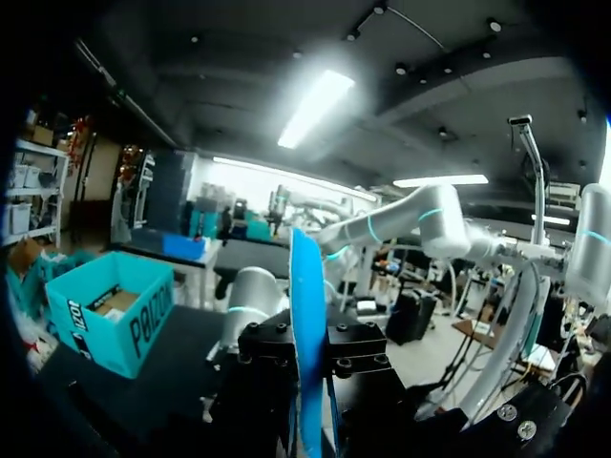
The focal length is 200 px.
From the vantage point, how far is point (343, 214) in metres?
1.442

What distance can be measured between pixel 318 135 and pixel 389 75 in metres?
2.136

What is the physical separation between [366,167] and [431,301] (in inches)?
153.21

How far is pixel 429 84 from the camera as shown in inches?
53.82

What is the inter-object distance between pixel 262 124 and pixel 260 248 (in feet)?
9.216

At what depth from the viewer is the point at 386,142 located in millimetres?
3346

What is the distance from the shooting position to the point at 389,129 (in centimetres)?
261.9

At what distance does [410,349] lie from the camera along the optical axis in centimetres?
174.5

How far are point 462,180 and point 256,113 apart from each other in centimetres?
375.3

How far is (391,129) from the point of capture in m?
2.588

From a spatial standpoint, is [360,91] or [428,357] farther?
[360,91]

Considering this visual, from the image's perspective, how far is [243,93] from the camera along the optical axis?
2.567 meters

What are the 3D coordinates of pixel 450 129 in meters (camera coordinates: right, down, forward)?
(2.153, -1.630, 2.263)

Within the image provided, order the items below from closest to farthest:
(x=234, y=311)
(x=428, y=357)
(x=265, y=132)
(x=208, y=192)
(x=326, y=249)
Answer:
(x=234, y=311) → (x=326, y=249) → (x=428, y=357) → (x=265, y=132) → (x=208, y=192)

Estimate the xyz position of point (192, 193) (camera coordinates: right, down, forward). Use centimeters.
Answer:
(-297.1, -103.1, 435.9)

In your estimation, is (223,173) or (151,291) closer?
(151,291)

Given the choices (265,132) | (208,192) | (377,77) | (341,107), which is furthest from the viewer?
(208,192)

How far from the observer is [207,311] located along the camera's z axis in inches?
25.17

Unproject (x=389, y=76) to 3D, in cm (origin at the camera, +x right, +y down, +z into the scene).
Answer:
(93.6, -187.2, 171.7)

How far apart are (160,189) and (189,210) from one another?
15.93 inches

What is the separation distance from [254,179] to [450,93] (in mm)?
4479

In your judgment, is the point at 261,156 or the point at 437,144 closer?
the point at 437,144

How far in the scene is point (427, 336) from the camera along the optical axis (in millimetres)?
2068
